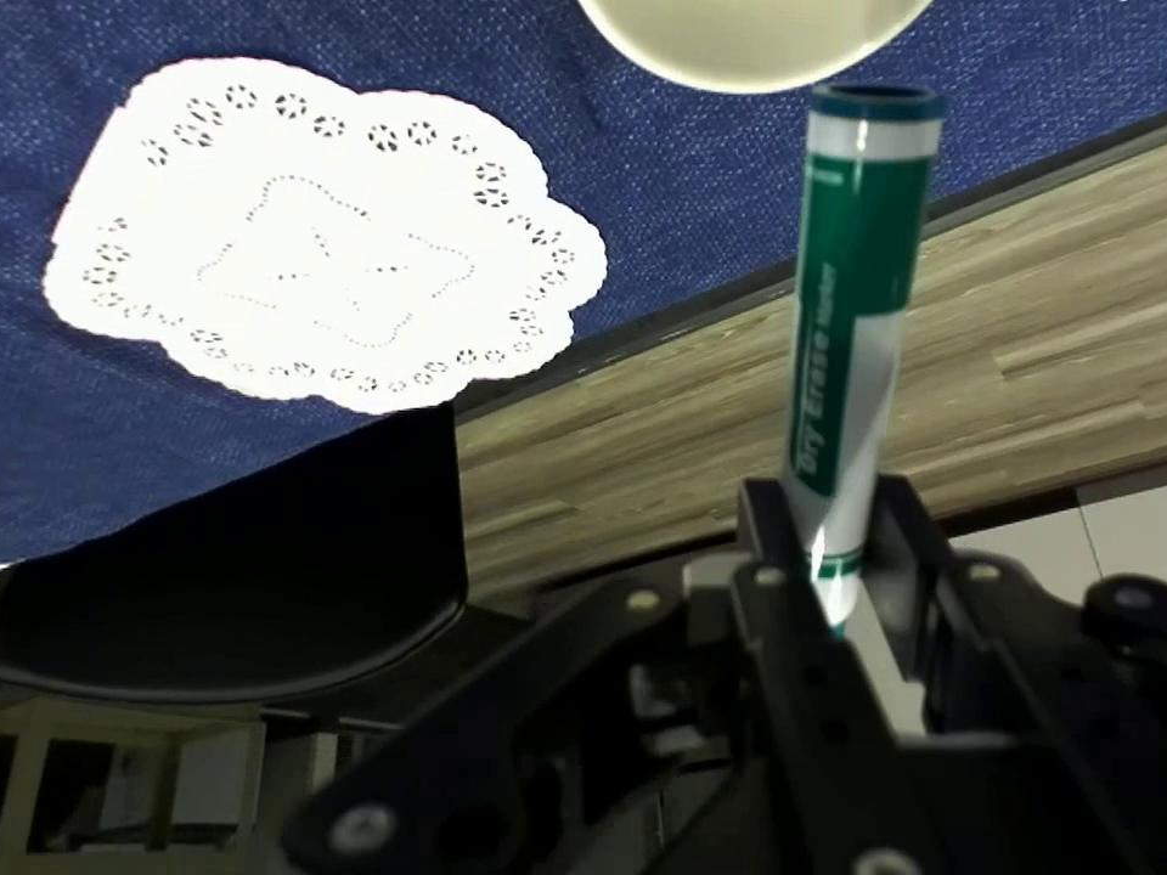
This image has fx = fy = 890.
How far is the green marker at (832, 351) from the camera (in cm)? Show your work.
Real size ≈ 1.6 cm
Edges: (793, 346), (899, 360)
Apparent size = √((899 - 793)² + (360 - 346)²) = 107 px
Depth = focal length · real size / apparent size = 890 · 1.6 / 107 = 13.3 cm
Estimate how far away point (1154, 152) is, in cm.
157.1
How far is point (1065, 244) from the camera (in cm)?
180.1
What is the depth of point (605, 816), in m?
0.11
